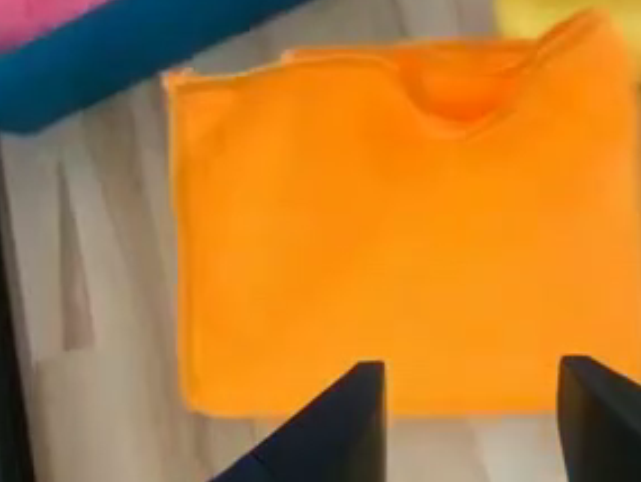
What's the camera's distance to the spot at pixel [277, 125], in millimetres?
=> Depth: 302 mm.
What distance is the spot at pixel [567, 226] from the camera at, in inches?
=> 10.7 in from the camera.
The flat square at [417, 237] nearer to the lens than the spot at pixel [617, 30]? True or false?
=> false
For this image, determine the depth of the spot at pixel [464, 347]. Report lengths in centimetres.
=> 28.5 cm or so.
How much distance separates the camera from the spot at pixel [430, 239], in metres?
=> Estimated at 0.294 m.
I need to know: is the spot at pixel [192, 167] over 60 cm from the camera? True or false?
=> false
